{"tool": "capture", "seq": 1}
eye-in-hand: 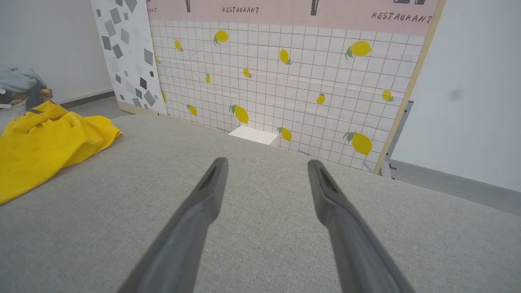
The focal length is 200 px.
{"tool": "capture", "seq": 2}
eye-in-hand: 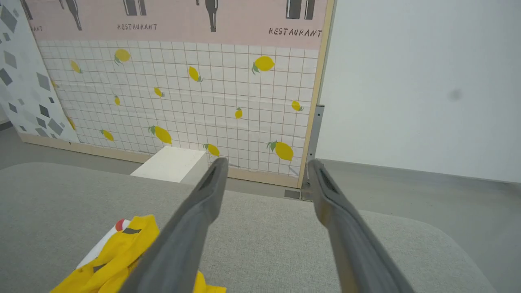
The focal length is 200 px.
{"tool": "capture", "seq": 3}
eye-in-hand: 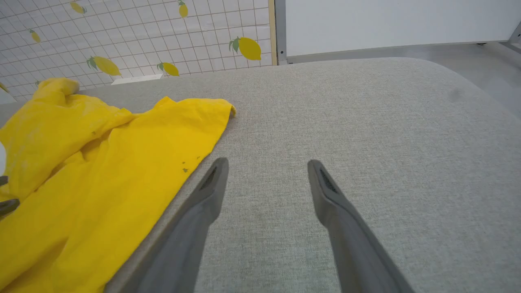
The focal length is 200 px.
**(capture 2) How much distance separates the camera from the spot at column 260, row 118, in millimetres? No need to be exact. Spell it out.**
Eight hundred nineteen millimetres.

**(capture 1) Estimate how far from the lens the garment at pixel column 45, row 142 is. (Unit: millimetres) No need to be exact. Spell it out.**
Three hundred forty-seven millimetres.

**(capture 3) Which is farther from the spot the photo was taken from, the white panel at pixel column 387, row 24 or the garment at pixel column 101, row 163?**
The white panel.

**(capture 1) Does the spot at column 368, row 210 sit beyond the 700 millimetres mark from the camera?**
Nope.

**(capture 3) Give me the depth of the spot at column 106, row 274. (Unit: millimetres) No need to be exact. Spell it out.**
One hundred twenty-nine millimetres.

